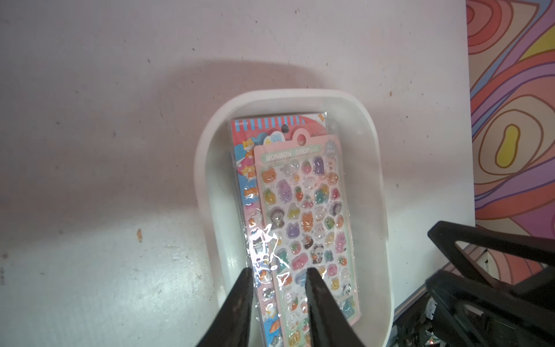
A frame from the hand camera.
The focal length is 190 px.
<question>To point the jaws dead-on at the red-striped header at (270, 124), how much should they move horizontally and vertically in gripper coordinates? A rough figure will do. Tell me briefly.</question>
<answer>You'd move 1 centimeter left and 5 centimeters up.</answer>
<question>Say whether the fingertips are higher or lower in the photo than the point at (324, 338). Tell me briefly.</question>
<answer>The fingertips are higher in the photo.</answer>
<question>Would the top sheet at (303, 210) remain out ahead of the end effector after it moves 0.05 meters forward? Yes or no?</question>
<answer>Yes</answer>
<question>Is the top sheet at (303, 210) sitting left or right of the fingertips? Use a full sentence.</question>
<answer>Horizontally, the top sheet at (303, 210) is offset from the gripper to the right.</answer>
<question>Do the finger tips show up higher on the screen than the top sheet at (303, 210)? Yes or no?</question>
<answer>No.</answer>
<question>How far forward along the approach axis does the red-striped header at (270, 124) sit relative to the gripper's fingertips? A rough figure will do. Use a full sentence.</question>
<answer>The forward distance from the fingertips along the tool axis to the red-striped header at (270, 124) is 10 centimeters.</answer>
